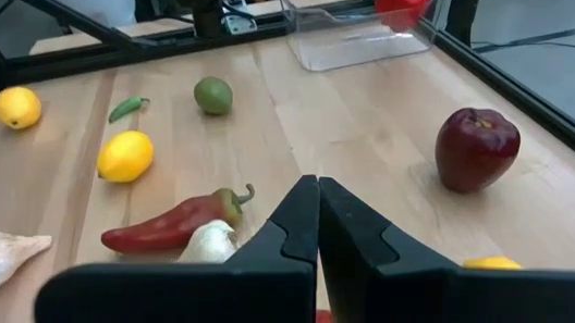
- jaw alignment to the red pepper located at (x=162, y=234) (centimetres): 12.3 to the left, 14.3 down
- the apple located at (x=477, y=141) distance from fingertips (centimetres): 25.9
- end effector tip to the yellow lemon located at (x=124, y=160) distance (centimetres): 32.8
- hand lateral shift for the green lime (centimetres): 11.4 to the left
